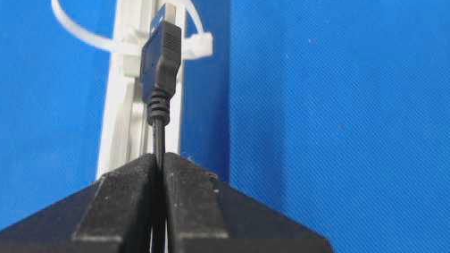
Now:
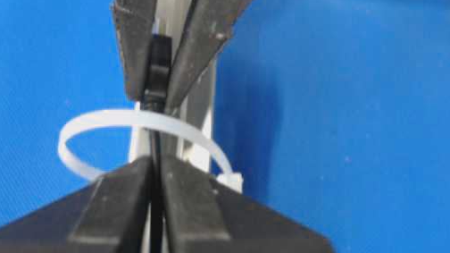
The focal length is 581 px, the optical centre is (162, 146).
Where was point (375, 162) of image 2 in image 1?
[343, 46]
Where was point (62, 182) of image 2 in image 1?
[65, 65]
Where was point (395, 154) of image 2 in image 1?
[360, 39]
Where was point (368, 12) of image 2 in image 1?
out of view
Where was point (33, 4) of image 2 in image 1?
out of view
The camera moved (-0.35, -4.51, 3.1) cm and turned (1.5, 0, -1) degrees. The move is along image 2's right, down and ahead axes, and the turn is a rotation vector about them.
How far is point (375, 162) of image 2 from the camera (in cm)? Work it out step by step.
Same point in image 1: (343, 46)
Lens distortion: small
With the camera's turn undone = (343, 46) rotated by (-1.5, 0, 1) degrees = (344, 65)
Disparity in y = 65 − 162 = -97 px
Pixels from centre = 65 − 146 = -81 px
Depth = (focal length × move down − pixels from centre × move ahead) / disparity = (581 × (-4.51) − (-81) × 3.1) / (-97) = (-2620.31 − (-251.1)) / (-97) = -2369.21 / (-97) = 24.4 cm
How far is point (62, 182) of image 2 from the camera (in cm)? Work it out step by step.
Same point in image 1: (65, 65)
Lens distortion: small
With the camera's turn undone = (65, 65) rotated by (-1.5, 0, 1) degrees = (67, 79)
Disparity in y = 79 − 182 = -103 px
Pixels from centre = 79 − 146 = -67 px
Depth = (focal length × move down − pixels from centre × move ahead) / disparity = (581 × (-4.51) − (-67) × 3.1) / (-103) = (-2620.31 − (-207.7)) / (-103) = -2412.61 / (-103) = 23.4 cm
